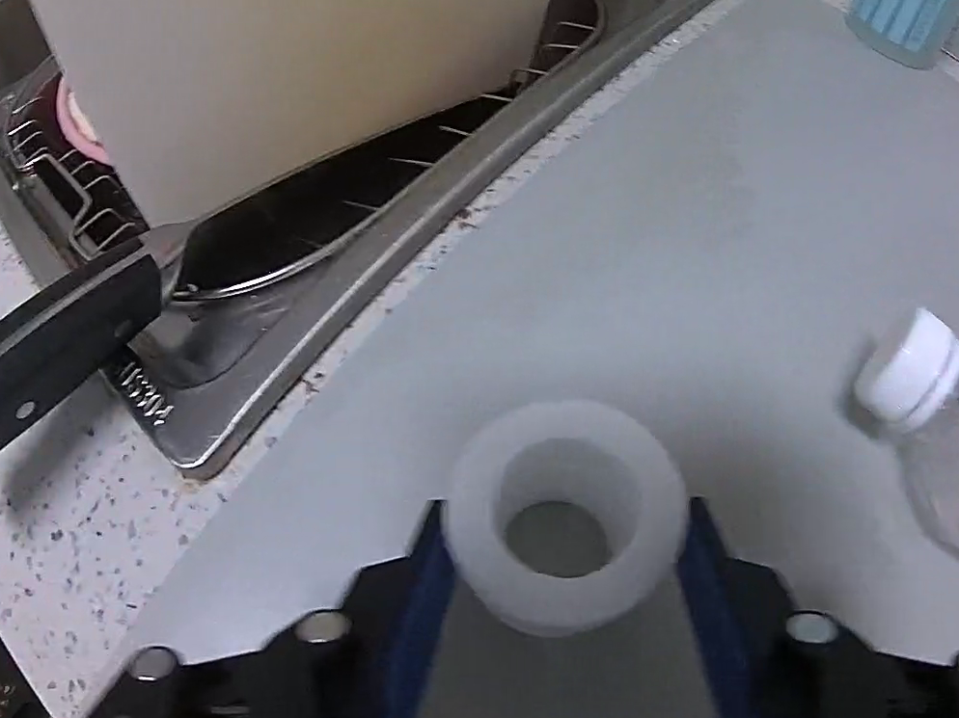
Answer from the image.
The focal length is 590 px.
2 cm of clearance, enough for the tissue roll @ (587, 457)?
no
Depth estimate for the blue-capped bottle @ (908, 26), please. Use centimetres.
Around 25.4 cm.
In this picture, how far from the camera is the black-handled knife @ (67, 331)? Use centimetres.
Looks like 12.2 cm.
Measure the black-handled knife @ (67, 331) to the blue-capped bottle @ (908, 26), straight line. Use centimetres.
Just about 40.7 cm.
